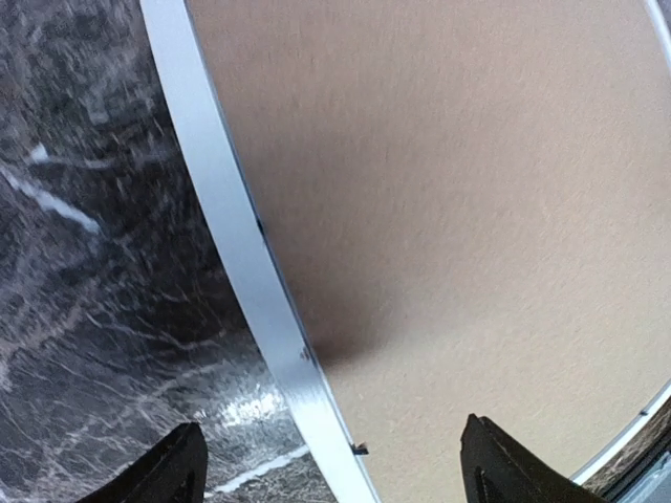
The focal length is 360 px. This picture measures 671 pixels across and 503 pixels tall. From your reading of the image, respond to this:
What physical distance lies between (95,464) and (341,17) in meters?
0.220

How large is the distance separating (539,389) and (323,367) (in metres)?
0.114

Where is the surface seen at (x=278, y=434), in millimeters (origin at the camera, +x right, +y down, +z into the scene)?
(-20, 76, 138)

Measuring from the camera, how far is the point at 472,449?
84 millimetres

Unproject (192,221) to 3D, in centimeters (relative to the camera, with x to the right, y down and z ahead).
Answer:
(-4.8, -1.1, 12.2)

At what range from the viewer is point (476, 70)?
0.422 ft

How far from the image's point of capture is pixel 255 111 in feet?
0.386

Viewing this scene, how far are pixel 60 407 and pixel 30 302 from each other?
48 mm

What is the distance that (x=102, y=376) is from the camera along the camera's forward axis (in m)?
0.121

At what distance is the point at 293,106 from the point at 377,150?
3.4cm

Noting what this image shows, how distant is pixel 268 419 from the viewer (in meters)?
0.136

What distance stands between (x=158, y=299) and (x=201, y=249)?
0.025m

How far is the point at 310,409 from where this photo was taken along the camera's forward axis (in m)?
0.129

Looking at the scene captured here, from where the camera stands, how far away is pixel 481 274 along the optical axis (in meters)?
0.138

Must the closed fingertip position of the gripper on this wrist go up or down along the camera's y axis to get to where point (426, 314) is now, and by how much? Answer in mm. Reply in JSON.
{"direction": "up", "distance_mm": 30}

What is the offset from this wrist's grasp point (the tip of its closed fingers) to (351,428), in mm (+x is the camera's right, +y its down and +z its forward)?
(8, 16, 41)

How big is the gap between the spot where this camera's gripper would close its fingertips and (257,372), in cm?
5.0

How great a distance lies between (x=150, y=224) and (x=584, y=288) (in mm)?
200

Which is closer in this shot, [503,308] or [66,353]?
[66,353]

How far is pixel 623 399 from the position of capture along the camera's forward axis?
0.556 ft

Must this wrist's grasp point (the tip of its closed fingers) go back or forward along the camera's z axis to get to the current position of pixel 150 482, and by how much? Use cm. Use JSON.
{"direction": "back", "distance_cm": 3.2}

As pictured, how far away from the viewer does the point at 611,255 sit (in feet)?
0.502

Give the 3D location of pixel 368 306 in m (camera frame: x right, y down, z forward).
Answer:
(0.016, 0.020, 0.131)

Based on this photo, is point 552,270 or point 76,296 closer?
point 76,296

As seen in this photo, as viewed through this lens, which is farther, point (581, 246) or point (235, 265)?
point (581, 246)
